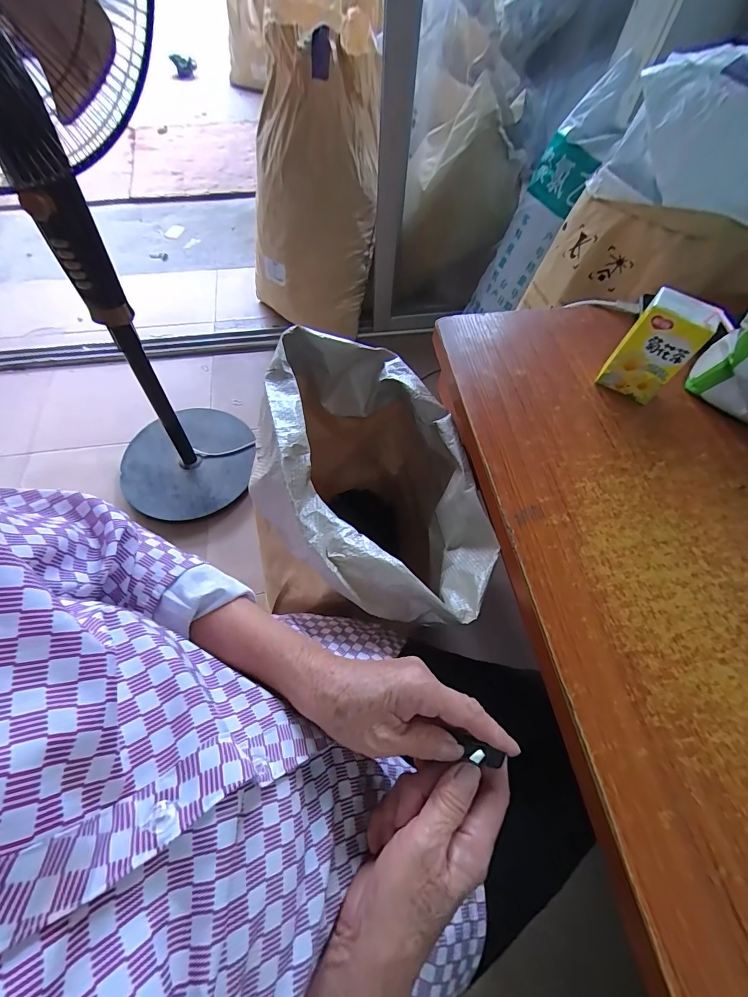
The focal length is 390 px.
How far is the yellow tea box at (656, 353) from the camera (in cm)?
44.8
